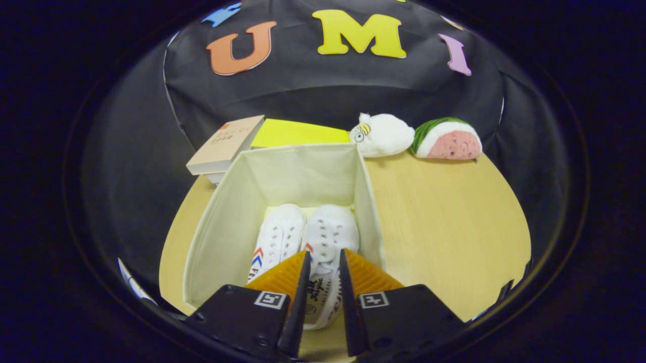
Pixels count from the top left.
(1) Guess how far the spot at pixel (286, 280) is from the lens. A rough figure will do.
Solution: roughly 9 centimetres
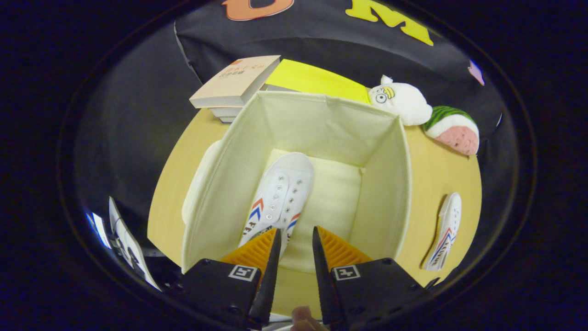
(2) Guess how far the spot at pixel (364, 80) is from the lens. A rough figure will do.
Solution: roughly 44 centimetres
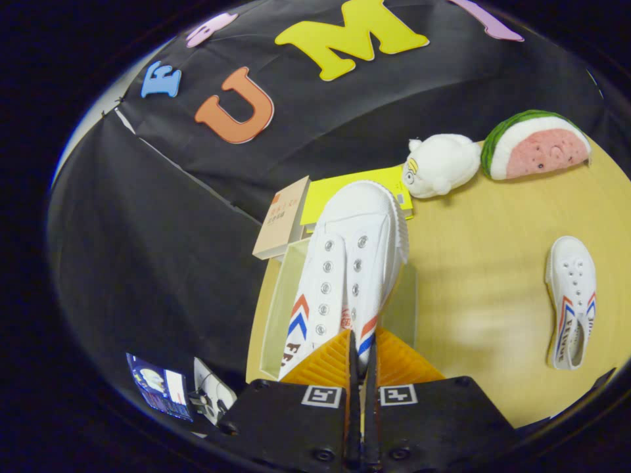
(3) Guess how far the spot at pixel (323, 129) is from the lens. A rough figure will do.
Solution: roughly 59 centimetres
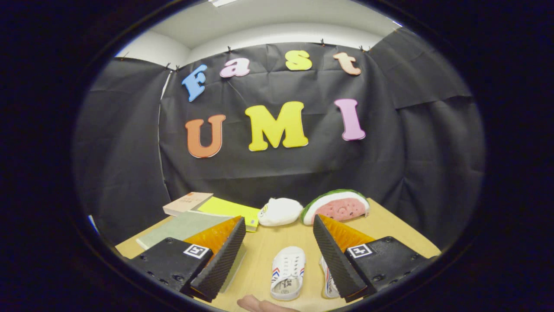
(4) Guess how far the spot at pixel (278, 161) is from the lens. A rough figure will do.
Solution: roughly 77 centimetres
